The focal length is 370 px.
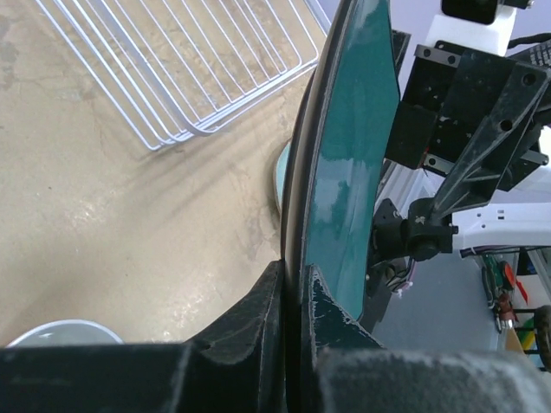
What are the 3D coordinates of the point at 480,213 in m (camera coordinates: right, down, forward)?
(0.300, 0.010, 0.516)

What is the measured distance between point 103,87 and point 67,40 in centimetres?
5.4

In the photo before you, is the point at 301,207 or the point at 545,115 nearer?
the point at 301,207

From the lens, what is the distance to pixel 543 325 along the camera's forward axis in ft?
5.447

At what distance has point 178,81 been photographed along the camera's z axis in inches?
18.40

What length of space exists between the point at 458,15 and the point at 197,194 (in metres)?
0.318

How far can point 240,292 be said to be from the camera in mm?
452

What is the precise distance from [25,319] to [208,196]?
0.686 feet

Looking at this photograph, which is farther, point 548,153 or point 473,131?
point 548,153

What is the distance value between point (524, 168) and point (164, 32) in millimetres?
440

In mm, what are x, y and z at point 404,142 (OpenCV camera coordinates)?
(106, -53, 299)

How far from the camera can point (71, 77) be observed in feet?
1.269

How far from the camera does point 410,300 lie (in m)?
0.674

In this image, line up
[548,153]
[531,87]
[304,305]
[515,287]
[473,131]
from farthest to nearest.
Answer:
1. [515,287]
2. [548,153]
3. [473,131]
4. [531,87]
5. [304,305]

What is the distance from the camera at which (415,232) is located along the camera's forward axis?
544 mm

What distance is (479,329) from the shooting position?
33.23 inches

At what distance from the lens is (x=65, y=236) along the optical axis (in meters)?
0.349

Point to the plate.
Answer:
(338, 171)
